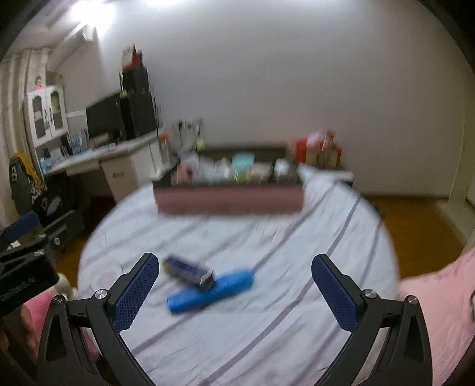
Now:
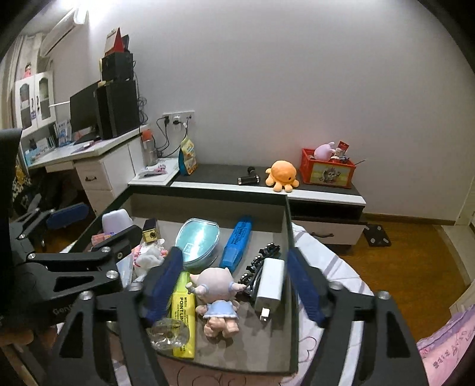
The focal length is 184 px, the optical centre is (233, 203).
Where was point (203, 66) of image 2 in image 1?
[209, 78]
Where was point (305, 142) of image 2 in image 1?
[297, 134]
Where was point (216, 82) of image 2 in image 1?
[220, 90]
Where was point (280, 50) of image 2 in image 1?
[271, 61]
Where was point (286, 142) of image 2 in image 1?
[282, 136]
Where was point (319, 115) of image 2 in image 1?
[307, 111]
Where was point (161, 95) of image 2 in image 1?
[174, 104]
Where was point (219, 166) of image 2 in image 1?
hidden
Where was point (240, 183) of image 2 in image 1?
hidden
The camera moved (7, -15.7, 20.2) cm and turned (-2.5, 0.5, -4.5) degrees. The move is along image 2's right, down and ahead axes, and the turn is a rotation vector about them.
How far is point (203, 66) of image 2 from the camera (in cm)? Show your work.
Match in image 1: (209, 78)
Lens distortion: too large to triangulate
Estimated depth ~ 89.6 cm
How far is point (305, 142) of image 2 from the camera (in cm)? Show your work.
Match in image 1: (297, 134)
Lens distortion: too large to triangulate
Estimated depth ~ 109.6 cm
